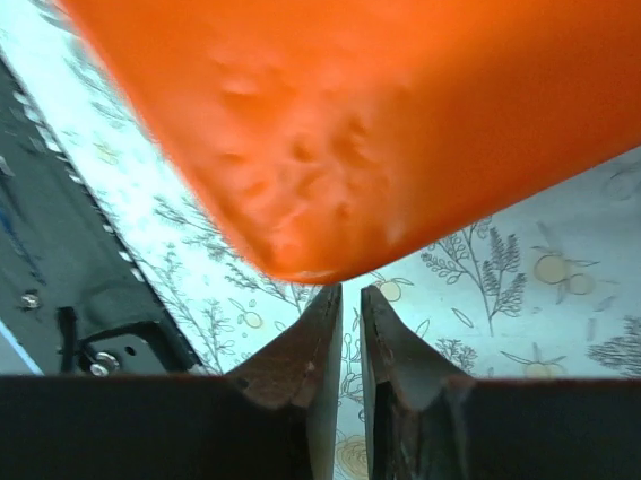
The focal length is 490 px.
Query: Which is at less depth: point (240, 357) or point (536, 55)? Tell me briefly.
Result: Between point (240, 357) and point (536, 55), the lens is nearest to point (536, 55).
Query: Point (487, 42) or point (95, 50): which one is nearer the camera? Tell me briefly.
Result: Between point (487, 42) and point (95, 50), the one more in the foreground is point (487, 42).
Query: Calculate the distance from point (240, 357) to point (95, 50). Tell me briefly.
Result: Between point (240, 357) and point (95, 50), the distance is 166 mm.
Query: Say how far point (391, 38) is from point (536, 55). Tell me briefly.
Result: Straight-line distance, point (391, 38) to point (536, 55): 25 mm.
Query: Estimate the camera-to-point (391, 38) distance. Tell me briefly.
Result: Looking through the camera, point (391, 38) is about 87 mm away.
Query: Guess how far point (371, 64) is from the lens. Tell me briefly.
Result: The distance from the camera to point (371, 64) is 89 mm.
